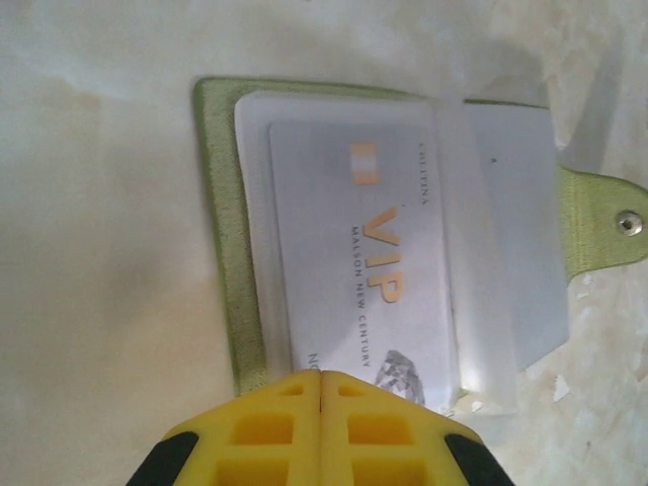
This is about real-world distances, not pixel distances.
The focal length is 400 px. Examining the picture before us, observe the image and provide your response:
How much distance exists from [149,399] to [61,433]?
0.055 ft

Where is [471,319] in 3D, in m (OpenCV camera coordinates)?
(0.051, 0.024, 0.133)

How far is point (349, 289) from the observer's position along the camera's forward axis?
10.6 centimetres

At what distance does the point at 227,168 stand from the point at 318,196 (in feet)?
0.08

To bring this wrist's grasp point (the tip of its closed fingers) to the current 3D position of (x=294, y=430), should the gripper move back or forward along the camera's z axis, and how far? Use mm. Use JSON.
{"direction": "back", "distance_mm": 29}

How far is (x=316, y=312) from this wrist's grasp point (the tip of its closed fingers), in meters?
0.02

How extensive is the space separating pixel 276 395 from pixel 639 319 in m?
0.26

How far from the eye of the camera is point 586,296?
199 mm

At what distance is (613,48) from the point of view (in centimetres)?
21.5

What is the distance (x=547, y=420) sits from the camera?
178 mm

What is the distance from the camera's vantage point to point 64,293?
0.08 meters

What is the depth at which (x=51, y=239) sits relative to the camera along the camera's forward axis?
7.7cm

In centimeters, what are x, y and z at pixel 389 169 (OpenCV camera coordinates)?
(2.1, -2.2, 11.4)

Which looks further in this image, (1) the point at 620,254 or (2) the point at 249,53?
(1) the point at 620,254

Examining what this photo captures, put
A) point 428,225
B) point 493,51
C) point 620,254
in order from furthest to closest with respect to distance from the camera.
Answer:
point 620,254 → point 493,51 → point 428,225

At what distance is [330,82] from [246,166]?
0.04 meters

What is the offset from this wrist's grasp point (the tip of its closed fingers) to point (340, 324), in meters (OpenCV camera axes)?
(0.005, -0.014, 0.011)

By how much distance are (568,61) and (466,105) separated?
9.5cm

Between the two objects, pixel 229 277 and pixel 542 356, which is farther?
pixel 542 356

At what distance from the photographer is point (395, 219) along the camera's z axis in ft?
0.37

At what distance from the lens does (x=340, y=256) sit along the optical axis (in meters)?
0.10

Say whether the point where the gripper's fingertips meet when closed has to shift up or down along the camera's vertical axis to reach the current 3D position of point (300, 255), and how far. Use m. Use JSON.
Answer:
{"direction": "up", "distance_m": 0.032}

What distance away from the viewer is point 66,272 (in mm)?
79

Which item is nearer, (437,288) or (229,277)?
(229,277)

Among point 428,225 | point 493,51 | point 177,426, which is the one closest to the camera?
point 177,426

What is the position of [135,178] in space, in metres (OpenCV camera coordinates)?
(-0.039, -0.015, 0.086)

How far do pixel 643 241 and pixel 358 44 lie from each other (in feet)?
0.50
